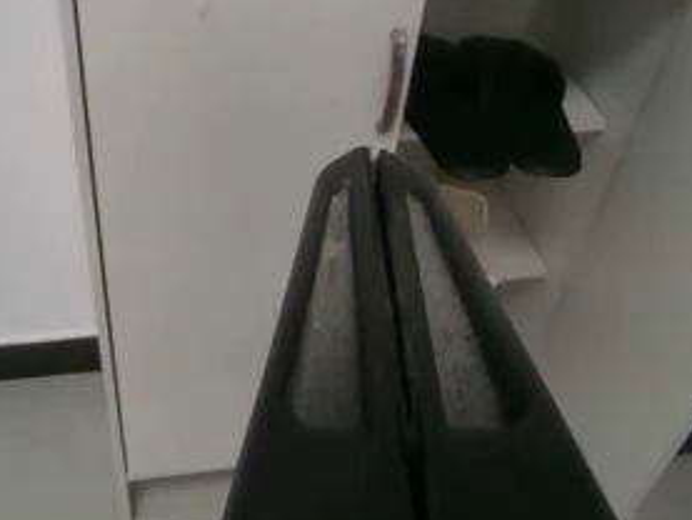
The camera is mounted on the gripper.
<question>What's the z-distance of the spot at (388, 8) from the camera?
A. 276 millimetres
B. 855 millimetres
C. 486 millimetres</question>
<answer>C.</answer>
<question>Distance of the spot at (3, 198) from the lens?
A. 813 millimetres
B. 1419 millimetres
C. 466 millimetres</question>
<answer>A.</answer>
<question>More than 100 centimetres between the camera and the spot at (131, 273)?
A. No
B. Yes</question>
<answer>A.</answer>
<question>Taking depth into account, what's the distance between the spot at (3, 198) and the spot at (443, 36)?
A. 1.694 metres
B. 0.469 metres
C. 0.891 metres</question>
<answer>B.</answer>
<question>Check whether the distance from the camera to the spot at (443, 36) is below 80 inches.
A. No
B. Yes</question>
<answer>B.</answer>
